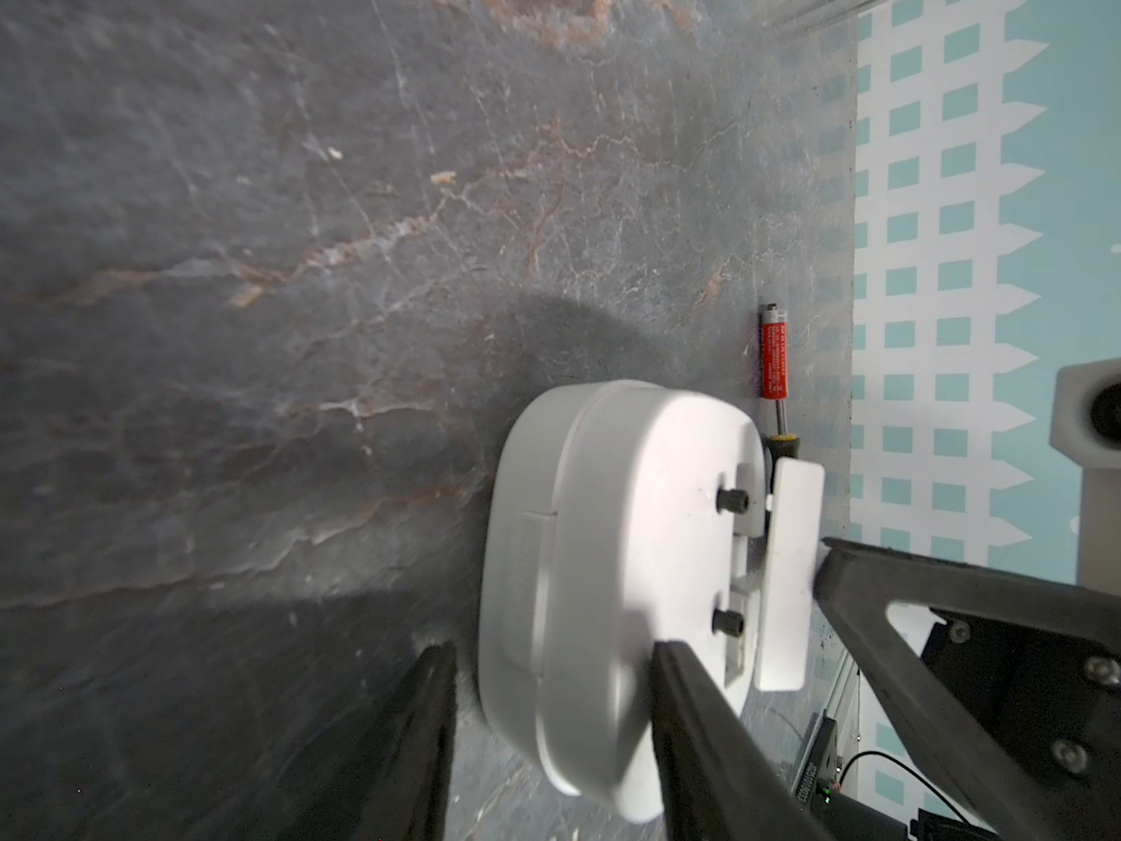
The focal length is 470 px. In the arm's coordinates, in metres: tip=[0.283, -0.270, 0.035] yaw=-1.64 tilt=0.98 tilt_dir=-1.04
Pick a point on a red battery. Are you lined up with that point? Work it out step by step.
Red battery: pixel (774, 317)
Spot straight below the gripper: (545, 674)
Gap right in the picture ≈ 0.215 m
Gap up in the picture ≈ 0.102 m
Picture right, in the arm's axes = (cos(yaw), sin(yaw)) = (cos(-1.64), sin(-1.64)) = (-0.069, -0.998)
Picture up, in the arm's axes = (-sin(yaw), cos(yaw)) = (0.998, -0.069)
Move = gap right × picture right + gap up × picture up = 0.215 × (-0.069, -0.998) + 0.102 × (0.998, -0.069) = (0.087, -0.222) m
Target = tip + move = (0.283, -0.270) + (0.087, -0.222) = (0.370, -0.492) m
Length of the move = √(0.087² + (-0.222)²) = 0.238 m
Lined up (within 0.02 m)? 0.238 ≥ 0.02, so no
